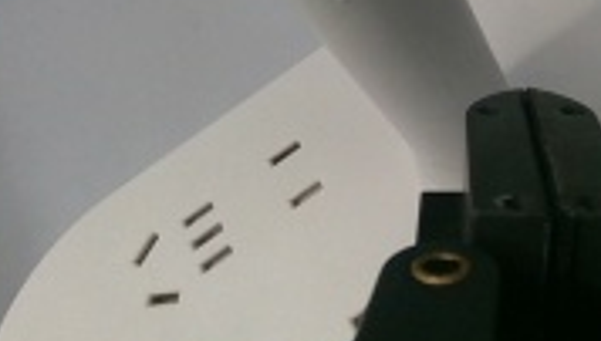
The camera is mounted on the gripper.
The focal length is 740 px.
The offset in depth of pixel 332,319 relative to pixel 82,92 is -11.0 centimetres.
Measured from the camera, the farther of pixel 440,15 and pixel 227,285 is pixel 227,285.
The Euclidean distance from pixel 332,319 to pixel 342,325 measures 0.3 centimetres.
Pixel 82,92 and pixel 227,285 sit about 12.2 centimetres from each other.
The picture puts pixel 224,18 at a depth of 24.9 centimetres.
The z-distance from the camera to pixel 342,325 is 15.2 centimetres.
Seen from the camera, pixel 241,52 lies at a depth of 24.0 centimetres.
